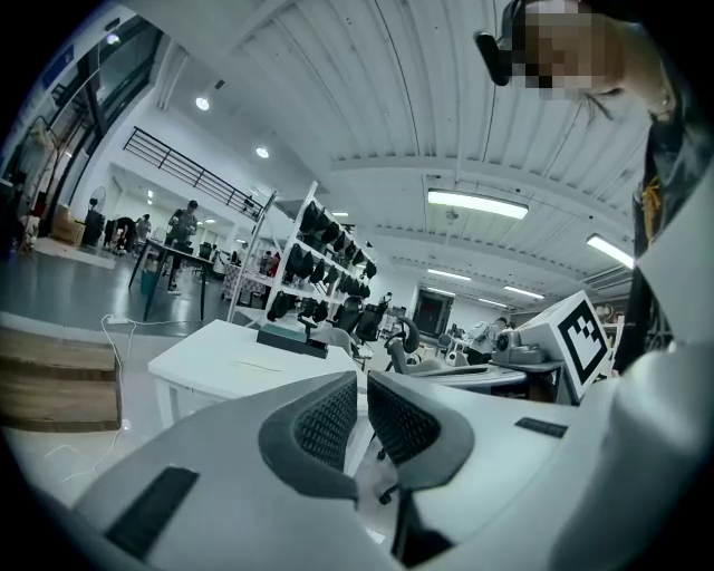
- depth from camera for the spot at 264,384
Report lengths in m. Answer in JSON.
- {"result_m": 0.46}
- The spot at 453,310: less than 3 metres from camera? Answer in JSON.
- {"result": false}
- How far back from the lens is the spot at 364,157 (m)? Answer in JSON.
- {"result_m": 1.90}
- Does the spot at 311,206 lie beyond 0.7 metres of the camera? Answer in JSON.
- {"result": true}
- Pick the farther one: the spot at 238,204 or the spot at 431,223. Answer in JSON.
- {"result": "spot at 238,204"}
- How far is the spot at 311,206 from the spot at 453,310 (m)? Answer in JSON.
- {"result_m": 5.32}
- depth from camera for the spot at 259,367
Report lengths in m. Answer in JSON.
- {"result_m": 0.53}
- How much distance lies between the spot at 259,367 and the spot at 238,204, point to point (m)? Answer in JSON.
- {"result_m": 7.10}
